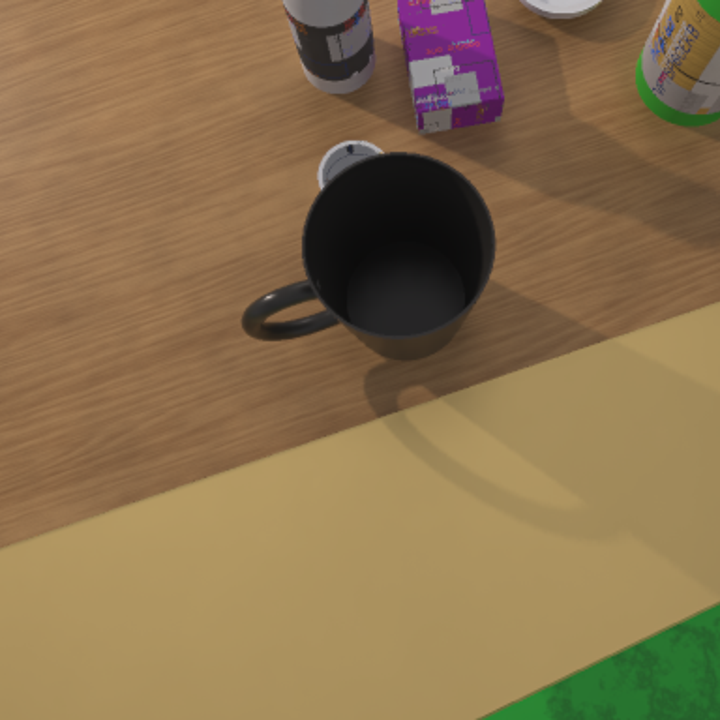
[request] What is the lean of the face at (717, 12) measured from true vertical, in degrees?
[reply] 0
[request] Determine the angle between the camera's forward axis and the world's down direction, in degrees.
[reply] 11
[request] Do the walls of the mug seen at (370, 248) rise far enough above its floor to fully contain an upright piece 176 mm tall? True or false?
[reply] false
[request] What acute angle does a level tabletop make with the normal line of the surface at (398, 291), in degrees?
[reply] 90
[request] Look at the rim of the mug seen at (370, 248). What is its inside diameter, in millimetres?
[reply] 81
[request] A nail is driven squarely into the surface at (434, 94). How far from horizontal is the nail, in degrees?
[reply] 90
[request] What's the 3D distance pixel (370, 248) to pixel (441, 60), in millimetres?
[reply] 113
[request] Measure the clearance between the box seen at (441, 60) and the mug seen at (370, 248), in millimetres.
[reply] 65
